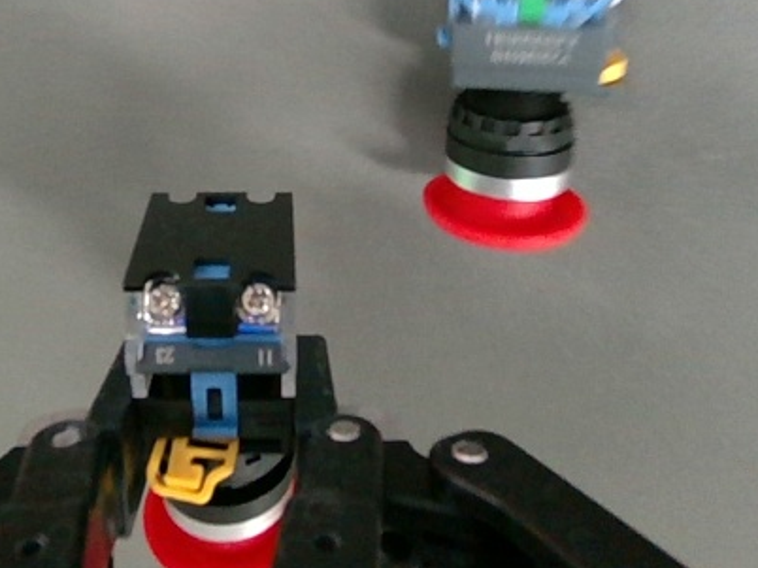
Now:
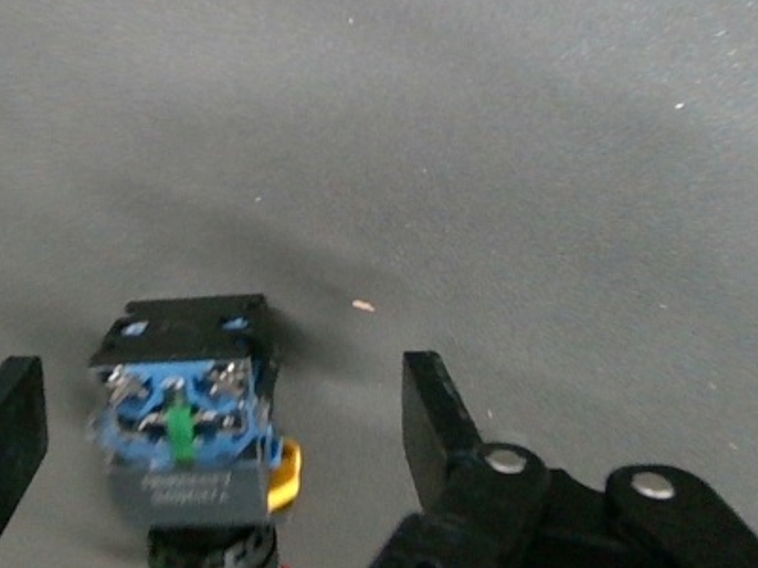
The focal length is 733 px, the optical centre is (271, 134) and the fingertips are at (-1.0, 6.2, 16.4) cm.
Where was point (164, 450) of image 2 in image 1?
[513, 8]
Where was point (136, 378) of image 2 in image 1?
out of view
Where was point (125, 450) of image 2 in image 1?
[473, 4]
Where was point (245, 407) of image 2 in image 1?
out of view
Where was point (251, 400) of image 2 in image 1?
out of view
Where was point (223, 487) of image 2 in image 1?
[567, 49]
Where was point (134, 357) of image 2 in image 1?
out of view
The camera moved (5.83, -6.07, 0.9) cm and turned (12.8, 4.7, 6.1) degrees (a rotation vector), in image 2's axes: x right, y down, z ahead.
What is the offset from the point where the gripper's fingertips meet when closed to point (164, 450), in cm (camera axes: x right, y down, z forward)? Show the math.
Same point in image 1: (513, 8)
Lens distortion: small
With the camera's turn undone = (513, 8) rotated by (-12.8, -4.7, -6.1) degrees = (439, 153)
Shift in y = 153 - 450 = -297 px
Pixels from centre = 153 - 134 = 19 px
Depth = (focal length * move down - pixels from centre * move ahead) / shift = (733 * (-6.07) - 19 * 0.9) / (-297) = (-4449.31 - 17.1) / (-297) = -4466.41 / (-297) = 15.0 cm
Right of the camera = (x - centre x) * depth / focal length = (164 - 271) * 15.0 / 733 = -2.2 cm
Down from the camera = (y - centre y) * depth / focal length = (450 - 134) * 15.0 / 733 = 6.5 cm
From the fingertips = (right, down, depth) - fingertips = (-2.2, 6.5, 15.0) - (-1.0, 6.2, 16.4) = (-1.2, 0.3, -1.4) cm
Is that point where the fingertips would close? yes
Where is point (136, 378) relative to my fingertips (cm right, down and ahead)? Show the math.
Same point in image 1: out of view, so can't triangulate
Depth by eye: about 14.7 cm
Right of the camera = (x - centre x) * depth / focal length = (136 - 271) * 14.7 / 733 = -2.7 cm
Down from the camera = (y - centre y) * depth / focal length = (378 - 134) * 14.7 / 733 = 4.9 cm
From the fingertips = (right, down, depth) - fingertips = (-2.7, 4.9, 14.7) - (-1.0, 6.2, 16.4) = (-1.7, -1.3, -1.7) cm
Is that point where the fingertips would close? maybe
